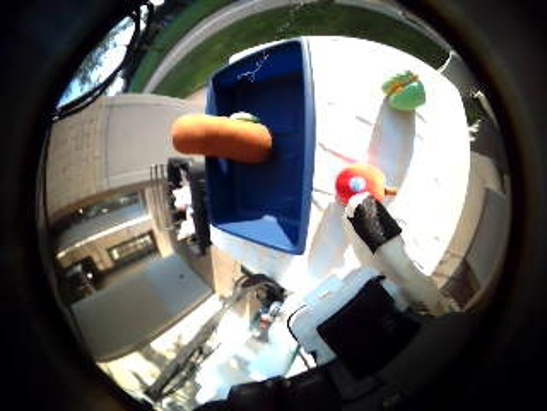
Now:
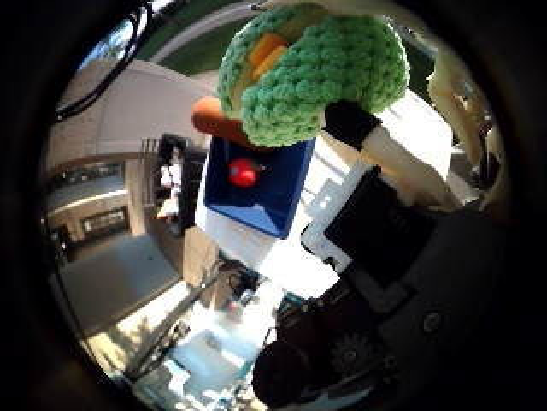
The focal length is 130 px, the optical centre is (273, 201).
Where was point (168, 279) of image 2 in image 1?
[200, 294]
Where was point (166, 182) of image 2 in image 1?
[180, 204]
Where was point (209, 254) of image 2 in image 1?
[237, 266]
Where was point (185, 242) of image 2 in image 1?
[212, 257]
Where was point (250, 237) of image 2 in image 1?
[267, 251]
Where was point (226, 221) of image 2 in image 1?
[239, 241]
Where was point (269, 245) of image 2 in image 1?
[288, 260]
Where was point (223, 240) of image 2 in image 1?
[240, 258]
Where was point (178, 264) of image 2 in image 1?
[209, 278]
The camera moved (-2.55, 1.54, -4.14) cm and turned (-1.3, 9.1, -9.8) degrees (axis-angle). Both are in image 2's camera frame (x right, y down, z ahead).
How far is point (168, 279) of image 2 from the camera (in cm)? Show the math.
Same point in image 1: (200, 294)
Lens distortion: too large to triangulate
Depth by eye: about 221.3 cm
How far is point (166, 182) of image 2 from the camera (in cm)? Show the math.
Same point in image 1: (180, 204)
Lens distortion: too large to triangulate
Depth by eye: about 64.2 cm
